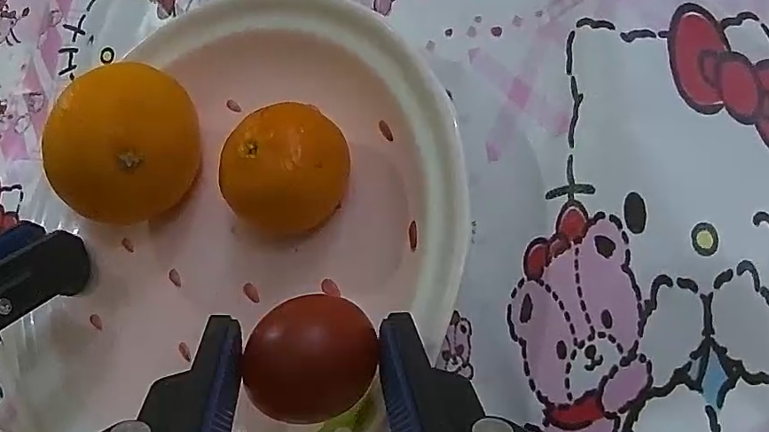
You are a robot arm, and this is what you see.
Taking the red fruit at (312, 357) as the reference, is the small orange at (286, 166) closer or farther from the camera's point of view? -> farther
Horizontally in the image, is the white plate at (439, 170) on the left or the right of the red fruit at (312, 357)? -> right
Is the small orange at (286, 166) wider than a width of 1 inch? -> yes
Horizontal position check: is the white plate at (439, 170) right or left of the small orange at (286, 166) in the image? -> right
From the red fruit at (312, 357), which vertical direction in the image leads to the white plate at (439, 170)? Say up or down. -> up
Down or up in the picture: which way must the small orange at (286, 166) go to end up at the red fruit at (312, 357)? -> down
